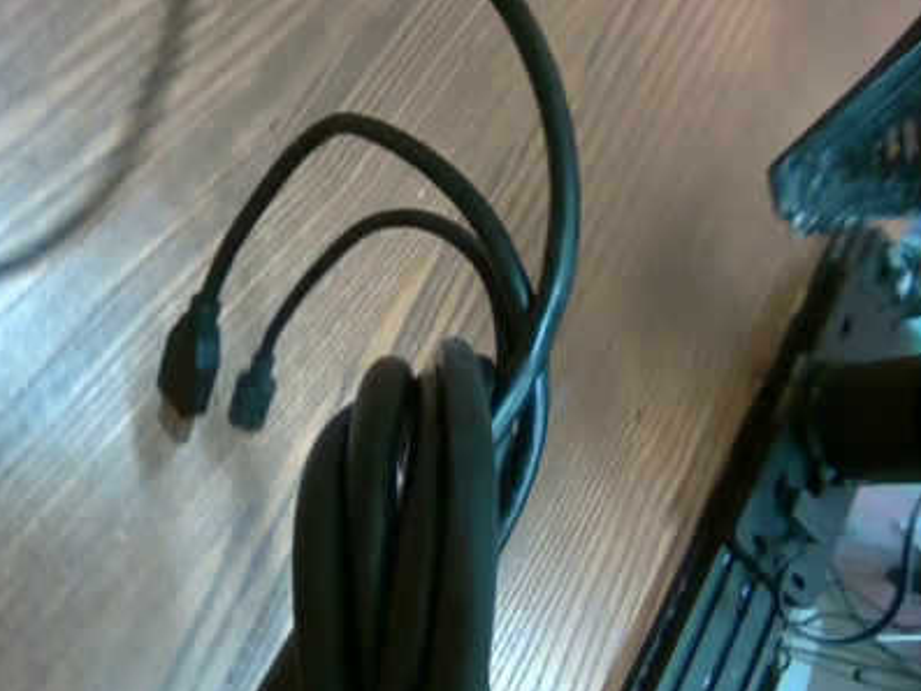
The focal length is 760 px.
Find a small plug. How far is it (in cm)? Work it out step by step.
Pixel: (191, 344)
Endpoints: (178, 411), (204, 301)
Size in the image = √((204 − 178)² + (411 − 301)²) = 113 px
Actual size ≈ 4.4 cm
Depth = focal length × actual size ÷ size in the image = 760 × 4.4 ÷ 113 = 29.6 cm
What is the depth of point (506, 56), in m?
0.382
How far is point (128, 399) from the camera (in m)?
0.279
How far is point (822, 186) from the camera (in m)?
0.180
